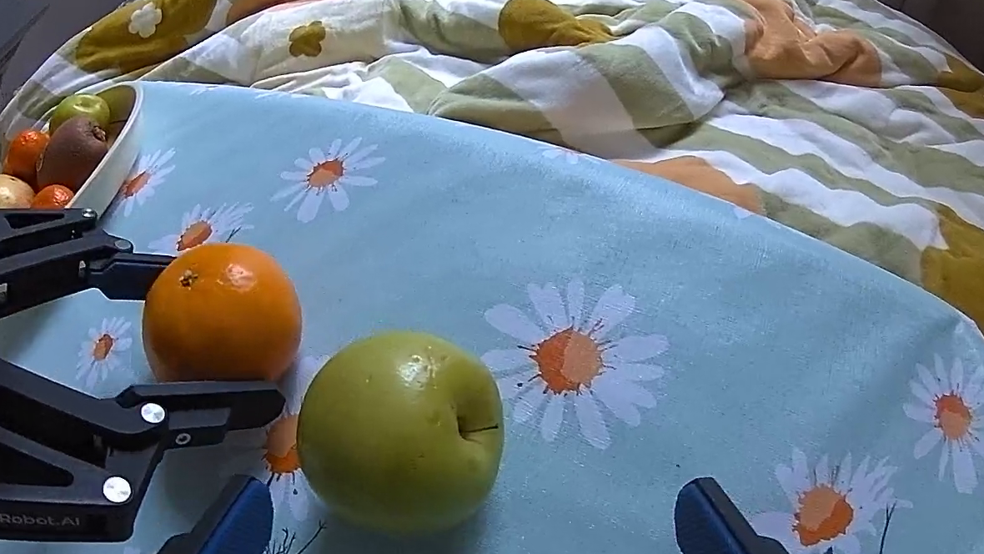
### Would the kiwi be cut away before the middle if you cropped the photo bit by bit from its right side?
no

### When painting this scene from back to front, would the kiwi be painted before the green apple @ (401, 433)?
yes

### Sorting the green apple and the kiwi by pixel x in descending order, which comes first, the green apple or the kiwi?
the green apple

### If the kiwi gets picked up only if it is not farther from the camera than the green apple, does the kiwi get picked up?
no

